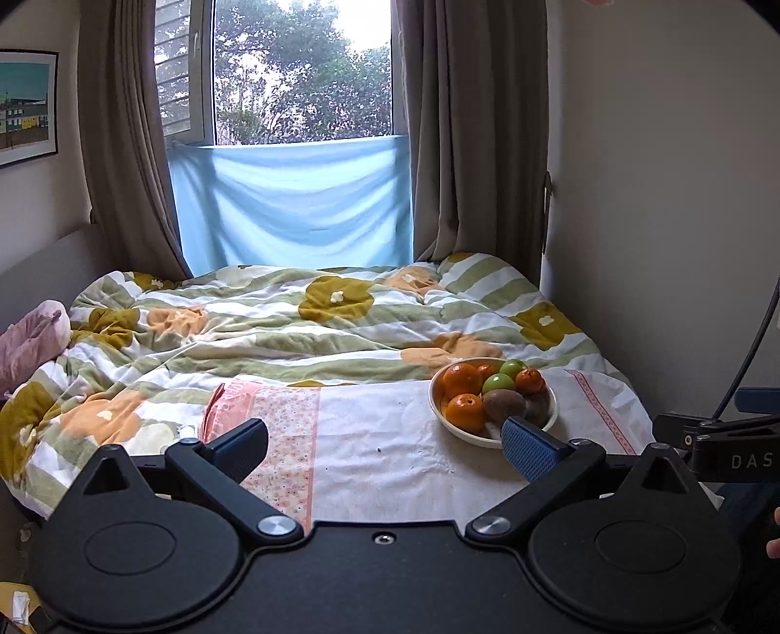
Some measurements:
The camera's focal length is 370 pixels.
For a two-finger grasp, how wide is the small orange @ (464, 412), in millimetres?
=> Around 57 millimetres, I'd say.
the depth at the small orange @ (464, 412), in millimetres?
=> Approximately 481 millimetres.
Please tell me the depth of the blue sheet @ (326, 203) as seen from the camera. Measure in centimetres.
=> I'd say 163 centimetres.
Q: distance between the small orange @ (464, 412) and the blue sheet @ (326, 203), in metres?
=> Roughly 1.42 metres.
